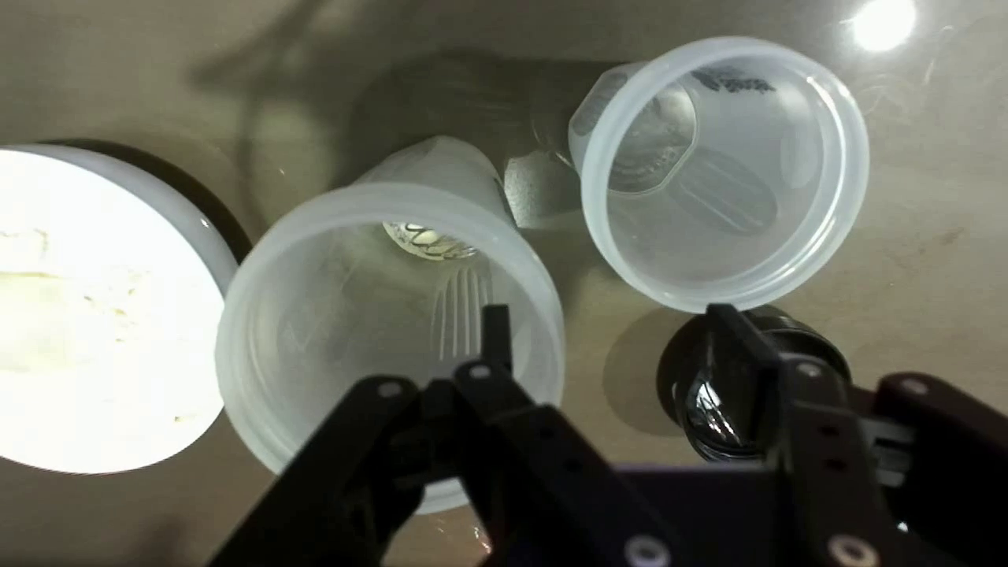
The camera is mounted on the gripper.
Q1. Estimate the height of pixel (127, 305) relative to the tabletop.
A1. 2.6 inches.

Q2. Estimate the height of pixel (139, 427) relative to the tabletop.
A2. 2.6 inches.

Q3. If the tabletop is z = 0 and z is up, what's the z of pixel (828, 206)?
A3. 4.9 inches.

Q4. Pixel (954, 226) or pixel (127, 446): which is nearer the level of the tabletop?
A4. Pixel (954, 226).

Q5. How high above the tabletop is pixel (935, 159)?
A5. 0.0 inches.

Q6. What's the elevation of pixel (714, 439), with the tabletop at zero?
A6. 1.9 inches.

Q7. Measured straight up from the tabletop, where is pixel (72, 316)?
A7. 2.7 inches.

